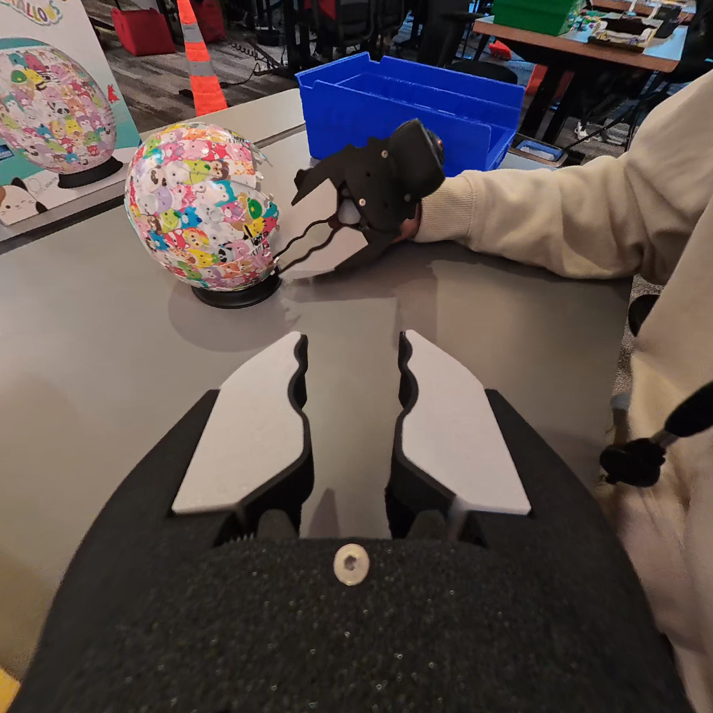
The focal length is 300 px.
Relative to the camera, the spot at pixel (296, 64) sits at a depth of 2.800m.
The photo places the spot at pixel (150, 101) at a depth of 2.359m.
The distance between the lens and the spot at pixel (97, 353) is 0.253m.
